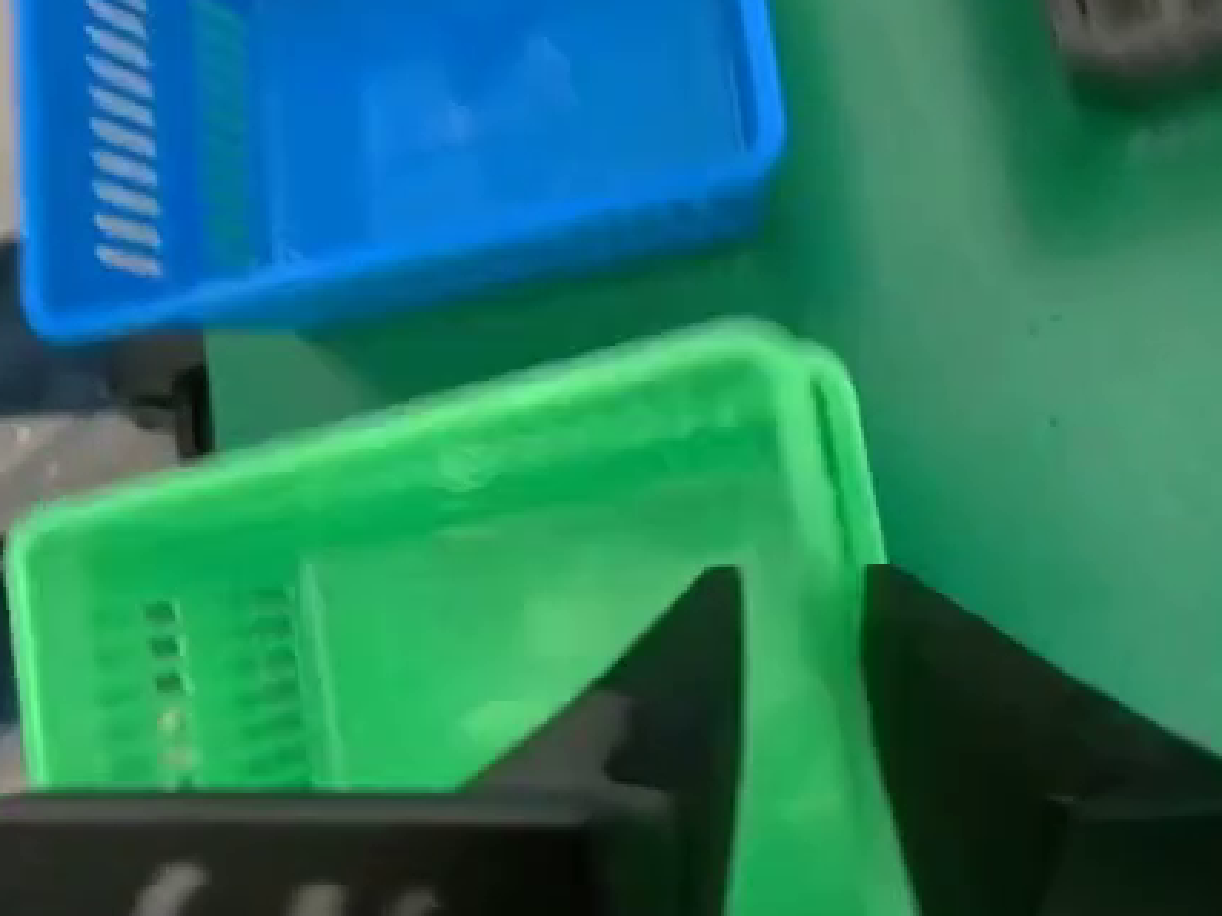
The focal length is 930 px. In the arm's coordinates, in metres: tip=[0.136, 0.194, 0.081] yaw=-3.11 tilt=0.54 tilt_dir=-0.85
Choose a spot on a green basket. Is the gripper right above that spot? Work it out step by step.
Green basket: pixel (316, 614)
Going straight down, the gripper lands at: (810, 600)
Gap right in the image ≈ -0.120 m
Gap up in the image ≈ -0.013 m
Image right, in the arm's axes = (cos(yaw), sin(yaw)) = (cos(-3.11), sin(-3.11)) = (-1.000, -0.032)
Image up, in the arm's axes = (-sin(yaw), cos(yaw)) = (0.032, -1.000)
Move = gap right × image right + gap up × image up = -0.120 × (-1.000, -0.032) + (-0.013) × (0.032, -1.000) = (0.120, 0.017) m
Goal = tip + move = (0.136, 0.194) + (0.120, 0.017) = (0.256, 0.211) m
Length of the move = √(0.120² + 0.017²) = 0.121 m
Lined up (within 0.02 m)? 0.121 ≥ 0.02, so no
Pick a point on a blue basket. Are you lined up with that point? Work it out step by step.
Blue basket: pixel (367, 118)
Going straight down, the gripper lands at: (810, 600)
Gap right in the image ≈ -0.135 m
Gap up in the image ≈ 0.108 m
Image right, in the arm's axes = (cos(yaw), sin(yaw)) = (cos(-3.11), sin(-3.11)) = (-1.000, -0.032)
Image up, in the arm's axes = (-sin(yaw), cos(yaw)) = (0.032, -1.000)
Move = gap right × image right + gap up × image up = -0.135 × (-1.000, -0.032) + 0.108 × (0.032, -1.000) = (0.138, -0.104) m
Goal = tip + move = (0.136, 0.194) + (0.138, -0.104) = (0.274, 0.090) m
Length of the move = √(0.138² + (-0.104)²) = 0.173 m
Lined up (within 0.02 m)? 0.173 ≥ 0.02, so no
